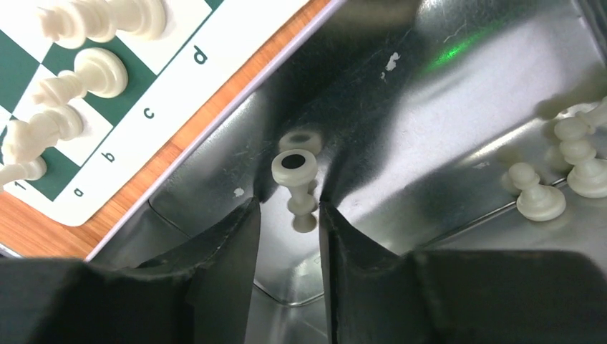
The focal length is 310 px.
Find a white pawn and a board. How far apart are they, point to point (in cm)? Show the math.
White pawn: at (540, 202), depth ≈ 12.1 cm
Board: at (182, 64), depth ≈ 12.2 cm
Gap in the image plane ≈ 15.3 cm
Depth gap = 12.2 − 12.1 = 0.1 cm
Total distance = √(gap in the image plane² + depth gap²) = √(15.3² + 0.1²) = 15.3 cm
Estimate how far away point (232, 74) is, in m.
0.121
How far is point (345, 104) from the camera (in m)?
0.122
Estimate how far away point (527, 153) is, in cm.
12.2
